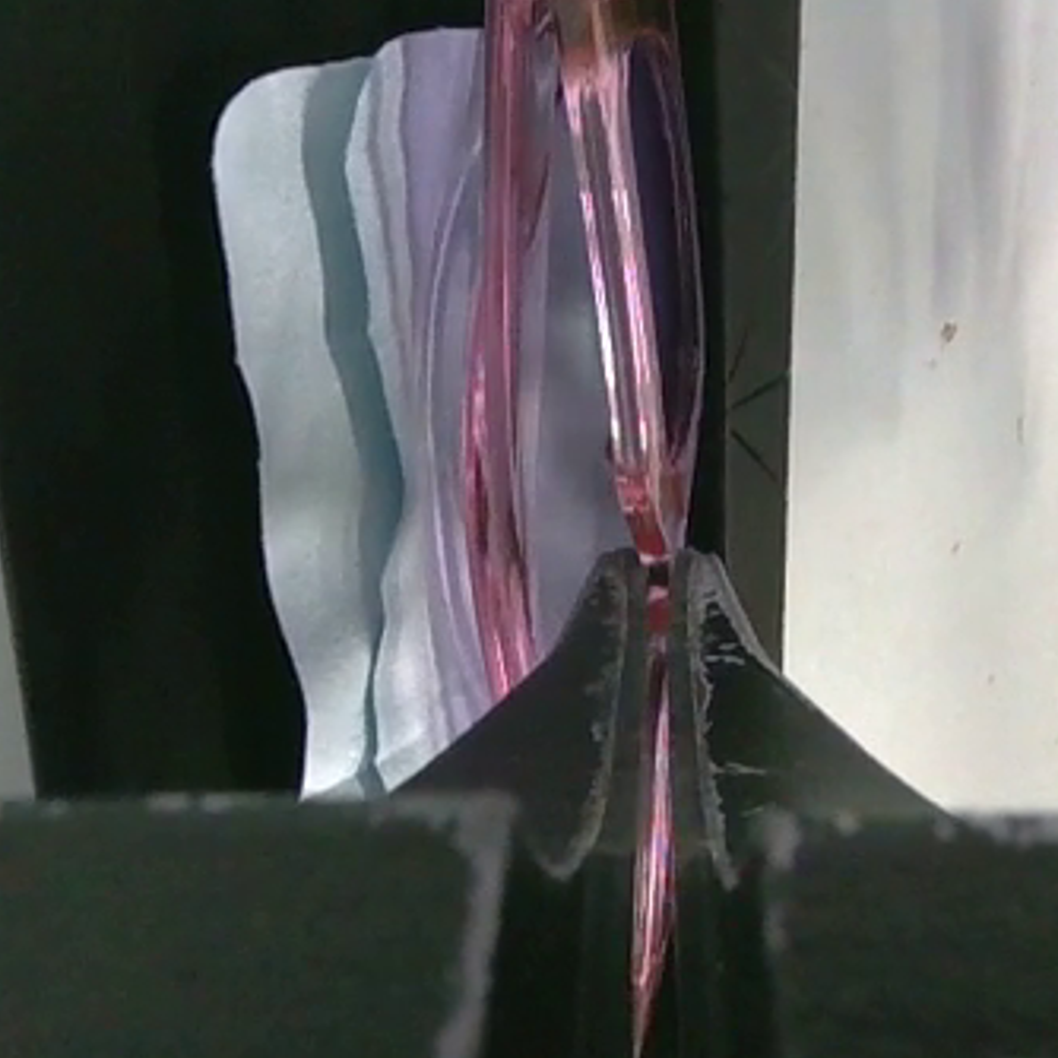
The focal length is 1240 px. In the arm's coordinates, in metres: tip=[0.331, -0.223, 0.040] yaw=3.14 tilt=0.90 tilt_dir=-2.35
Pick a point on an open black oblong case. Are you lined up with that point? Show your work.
Open black oblong case: pixel (125, 334)
Where the gripper would land if lowered straight down: (519, 489)
Error right in the picture ≈ -0.050 m
Error up in the picture ≈ 0.032 m
Picture right, in the arm's axes = (cos(yaw), sin(yaw)) = (cos(3.14), sin(3.14)) = (-1.000, 0.002)
Picture up, in the arm's axes = (-sin(yaw), cos(yaw)) = (-0.002, -1.000)
Move = error right × picture right + error up × picture up = -0.050 × (-1.000, 0.002) + 0.032 × (-0.002, -1.000) = (0.050, -0.032) m
Goal = tip + move = (0.331, -0.223) + (0.050, -0.032) = (0.381, -0.255) m
Length of the move = √(0.050² + (-0.032)²) = 0.059 m
Lined up (within 0.02 m)? 0.059 ≥ 0.02, so no
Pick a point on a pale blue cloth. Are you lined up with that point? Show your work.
Pale blue cloth: pixel (315, 460)
Where the gripper would land if lowered straight down: (519, 489)
Error right in the picture ≈ -0.035 m
Error up in the picture ≈ 0.017 m
Picture right, in the arm's axes = (cos(yaw), sin(yaw)) = (cos(3.14), sin(3.14)) = (-1.000, 0.002)
Picture up, in the arm's axes = (-sin(yaw), cos(yaw)) = (-0.002, -1.000)
Move = error right × picture right + error up × picture up = -0.035 × (-1.000, 0.002) + 0.017 × (-0.002, -1.000) = (0.035, -0.017) m
Goal = tip + move = (0.331, -0.223) + (0.035, -0.017) = (0.366, -0.240) m
Length of the move = √(0.035² + (-0.017)²) = 0.039 m
Lined up (within 0.02 m)? 0.039 ≥ 0.02, so no
